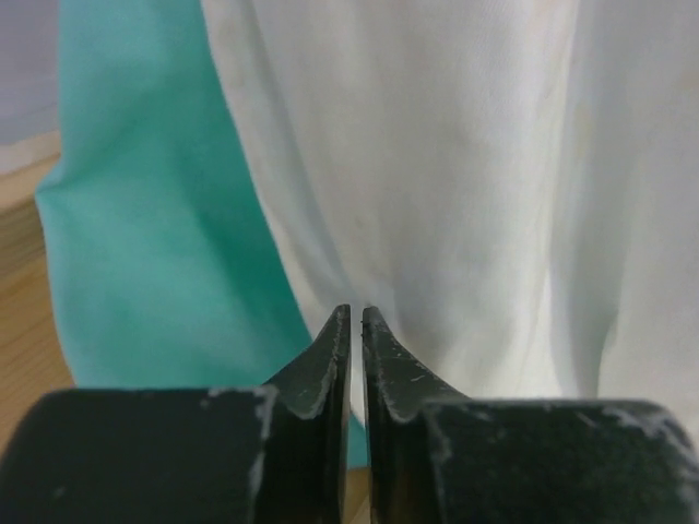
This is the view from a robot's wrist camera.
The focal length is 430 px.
**How far forward, along the gripper's axis, is the wrinkled white cotton t-shirt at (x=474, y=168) from the tips of the jaws (centimeters)? Answer in JSON.**
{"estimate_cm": 2.2}

**How far forward, along the gripper's axis, is the cloth at (x=170, y=292) from the tips of the jaws (centimeters)? Answer in JSON.**
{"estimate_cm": 4.0}

**Operator check: the wrinkled white cotton t-shirt left or right of TCP? Answer in JSON.**
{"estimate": "right"}

**Which way is the cloth at (x=170, y=292) from the gripper, left or right? Answer in JSON.**
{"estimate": "left"}

